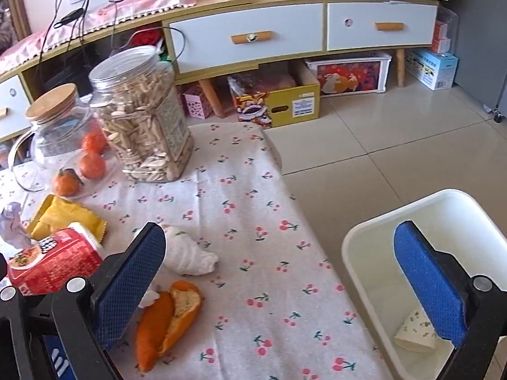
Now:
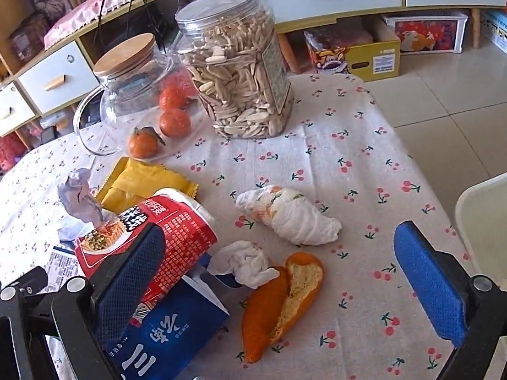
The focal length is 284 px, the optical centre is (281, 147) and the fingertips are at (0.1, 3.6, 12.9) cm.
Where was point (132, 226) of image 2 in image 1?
[46, 250]
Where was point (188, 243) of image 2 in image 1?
[82, 264]
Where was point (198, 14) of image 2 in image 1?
[107, 73]
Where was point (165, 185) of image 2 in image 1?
[77, 220]
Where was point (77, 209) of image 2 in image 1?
[10, 237]
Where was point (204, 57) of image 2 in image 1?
[110, 112]
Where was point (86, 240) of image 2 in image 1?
[13, 259]
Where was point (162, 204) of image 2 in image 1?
[68, 234]
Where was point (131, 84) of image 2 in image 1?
[59, 127]
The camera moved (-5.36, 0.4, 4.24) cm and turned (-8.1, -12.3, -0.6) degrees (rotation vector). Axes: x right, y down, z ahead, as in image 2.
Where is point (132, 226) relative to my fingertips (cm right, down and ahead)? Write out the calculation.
Same point in image 1: (46, 250)
Lens distortion: too large to triangulate
Estimated depth ≈ 15.4 cm
Right of the camera ≈ -9.2 cm
Down from the camera ≈ 4.9 cm
From the fingertips = (right, down, depth) - fingertips = (-9.2, 4.9, 15.4) - (0.1, 3.6, 12.9) = (-9.3, 1.3, 2.5) cm
Between the fingers? no
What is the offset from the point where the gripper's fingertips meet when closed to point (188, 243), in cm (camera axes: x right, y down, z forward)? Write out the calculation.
Same point in image 1: (82, 264)
Lens distortion: too large to triangulate
Estimated depth ≈ 14.6 cm
Right of the camera ≈ -5.2 cm
Down from the camera ≈ 5.4 cm
From the fingertips = (right, down, depth) - fingertips = (-5.2, 5.4, 14.6) - (0.1, 3.6, 12.9) = (-5.3, 1.8, 1.7) cm
Between the fingers? no
